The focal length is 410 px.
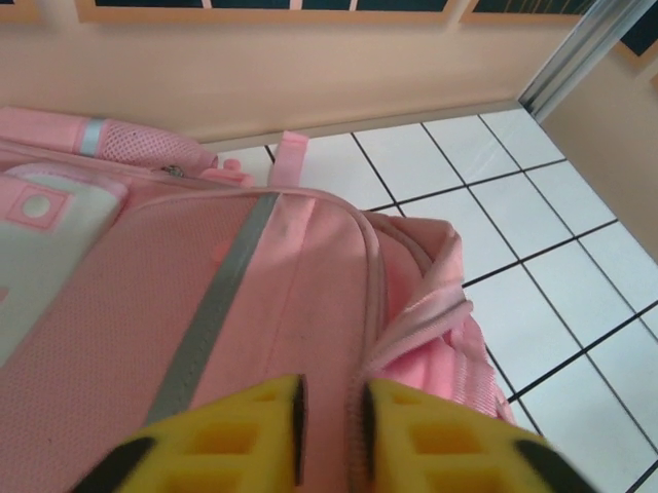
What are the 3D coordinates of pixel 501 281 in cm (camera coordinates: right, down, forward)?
(16.8, 3.2, 39.2)

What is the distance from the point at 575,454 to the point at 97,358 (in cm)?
35.1

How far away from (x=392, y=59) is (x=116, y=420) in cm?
39.4

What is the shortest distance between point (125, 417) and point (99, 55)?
240 mm

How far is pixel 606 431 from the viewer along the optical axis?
0.34m

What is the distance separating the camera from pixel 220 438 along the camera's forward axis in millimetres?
70

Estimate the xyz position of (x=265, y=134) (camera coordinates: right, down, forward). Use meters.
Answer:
(-0.061, -0.115, 0.405)

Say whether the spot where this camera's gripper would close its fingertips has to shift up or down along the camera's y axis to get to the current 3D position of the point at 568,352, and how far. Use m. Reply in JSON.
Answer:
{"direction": "down", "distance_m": 0.062}

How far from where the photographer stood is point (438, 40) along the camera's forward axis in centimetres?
42.7

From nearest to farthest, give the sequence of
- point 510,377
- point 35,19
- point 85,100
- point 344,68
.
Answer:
point 35,19 < point 85,100 < point 510,377 < point 344,68

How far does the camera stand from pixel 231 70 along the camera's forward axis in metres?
0.34

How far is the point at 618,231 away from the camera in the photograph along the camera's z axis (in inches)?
19.29

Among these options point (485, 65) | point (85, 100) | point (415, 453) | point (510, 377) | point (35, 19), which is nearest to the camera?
point (415, 453)

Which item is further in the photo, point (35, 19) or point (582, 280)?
point (582, 280)

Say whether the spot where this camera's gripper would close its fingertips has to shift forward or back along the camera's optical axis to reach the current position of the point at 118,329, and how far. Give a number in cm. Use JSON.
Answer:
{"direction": "forward", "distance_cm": 10.8}

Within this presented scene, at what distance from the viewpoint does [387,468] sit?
0.06m

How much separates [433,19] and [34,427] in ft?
1.45

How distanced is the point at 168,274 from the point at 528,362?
30.6cm

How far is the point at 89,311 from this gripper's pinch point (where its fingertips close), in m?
0.16

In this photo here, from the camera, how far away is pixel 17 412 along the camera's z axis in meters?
0.17

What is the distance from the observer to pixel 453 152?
47.4 centimetres

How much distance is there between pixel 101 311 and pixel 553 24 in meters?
0.58

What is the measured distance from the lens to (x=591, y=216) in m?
0.49

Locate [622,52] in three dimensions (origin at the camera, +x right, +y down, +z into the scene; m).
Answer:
(0.383, -0.254, 0.522)

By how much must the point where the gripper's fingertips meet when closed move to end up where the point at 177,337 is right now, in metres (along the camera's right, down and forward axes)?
(-0.077, 0.011, 0.112)

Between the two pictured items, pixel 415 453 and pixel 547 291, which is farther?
pixel 547 291

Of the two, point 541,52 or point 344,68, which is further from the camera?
point 541,52
